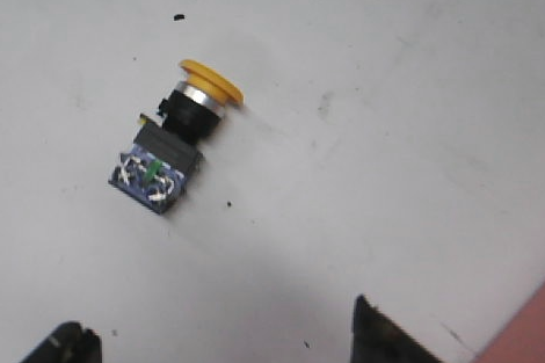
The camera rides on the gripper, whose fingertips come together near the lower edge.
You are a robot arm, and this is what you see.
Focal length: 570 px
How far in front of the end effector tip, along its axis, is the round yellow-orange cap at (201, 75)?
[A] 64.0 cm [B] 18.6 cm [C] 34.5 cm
B
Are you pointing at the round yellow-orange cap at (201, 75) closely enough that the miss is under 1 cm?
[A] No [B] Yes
A
